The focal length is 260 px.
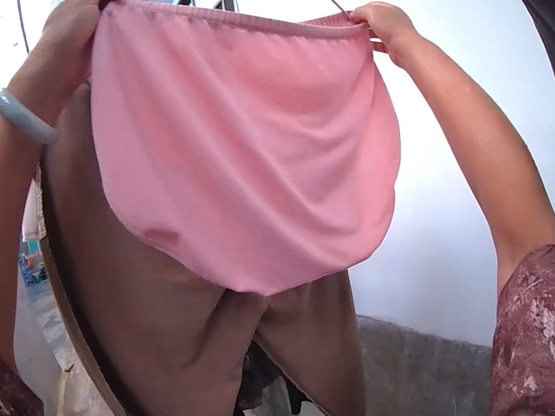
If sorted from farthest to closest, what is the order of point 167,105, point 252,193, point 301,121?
point 301,121 > point 252,193 > point 167,105

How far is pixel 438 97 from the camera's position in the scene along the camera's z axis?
0.206m

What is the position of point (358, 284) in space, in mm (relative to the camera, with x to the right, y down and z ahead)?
(266, 249, 808)

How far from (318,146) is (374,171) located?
8.8cm

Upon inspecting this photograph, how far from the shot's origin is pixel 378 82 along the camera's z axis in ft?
1.013

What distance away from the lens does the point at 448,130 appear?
0.692 feet

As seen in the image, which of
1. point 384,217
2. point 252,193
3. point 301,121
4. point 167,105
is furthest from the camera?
point 384,217

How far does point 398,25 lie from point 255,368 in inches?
43.63

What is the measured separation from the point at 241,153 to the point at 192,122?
48mm

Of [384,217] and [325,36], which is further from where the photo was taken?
[384,217]

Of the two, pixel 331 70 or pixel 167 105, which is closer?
pixel 167 105

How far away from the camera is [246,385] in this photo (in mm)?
878

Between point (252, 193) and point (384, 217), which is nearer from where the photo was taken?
point (252, 193)

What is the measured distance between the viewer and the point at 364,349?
0.825m

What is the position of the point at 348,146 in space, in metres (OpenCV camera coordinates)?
(0.079, -0.069, 0.282)

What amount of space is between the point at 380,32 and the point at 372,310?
30.95 inches

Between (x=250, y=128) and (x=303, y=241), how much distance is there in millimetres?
115

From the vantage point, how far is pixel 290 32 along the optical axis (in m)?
0.210

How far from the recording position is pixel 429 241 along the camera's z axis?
614mm

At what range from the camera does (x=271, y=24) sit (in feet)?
0.636

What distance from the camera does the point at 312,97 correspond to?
24.3 centimetres

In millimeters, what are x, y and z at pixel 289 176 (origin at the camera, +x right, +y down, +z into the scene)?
(11, -29, 240)

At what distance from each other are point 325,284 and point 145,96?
42.9 cm
